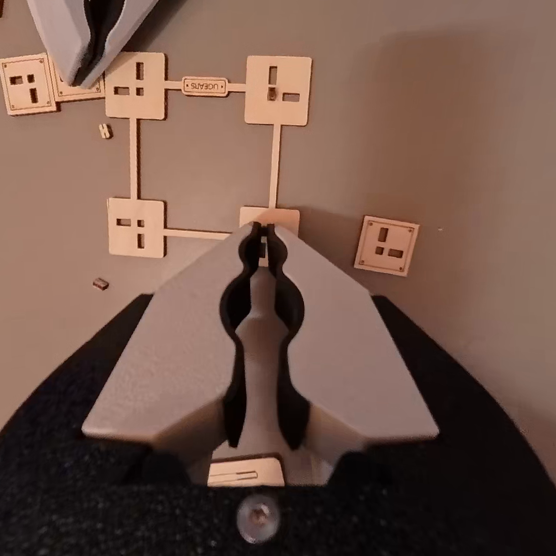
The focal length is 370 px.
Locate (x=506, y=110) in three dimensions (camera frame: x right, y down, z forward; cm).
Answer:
(8.7, -6.5, 14.4)

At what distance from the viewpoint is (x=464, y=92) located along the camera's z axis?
0.143 meters

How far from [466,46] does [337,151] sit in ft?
0.197

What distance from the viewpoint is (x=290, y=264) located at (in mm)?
110

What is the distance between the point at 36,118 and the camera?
15.3cm

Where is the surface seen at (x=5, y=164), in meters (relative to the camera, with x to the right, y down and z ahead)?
(-0.124, -0.052, 0.158)

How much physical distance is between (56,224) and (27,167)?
28 millimetres

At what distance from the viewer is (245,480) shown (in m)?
0.186

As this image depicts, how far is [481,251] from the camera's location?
15.7 cm

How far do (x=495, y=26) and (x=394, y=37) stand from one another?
0.036 m

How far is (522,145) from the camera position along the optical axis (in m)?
0.146

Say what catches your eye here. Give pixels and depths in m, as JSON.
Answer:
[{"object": "grey counter", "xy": [487, 136], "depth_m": 0.146}, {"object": "small engraved wooden tile", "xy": [77, 93], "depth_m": 0.148}]

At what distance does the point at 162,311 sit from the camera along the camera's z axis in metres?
0.090

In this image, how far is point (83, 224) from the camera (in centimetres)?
16.3
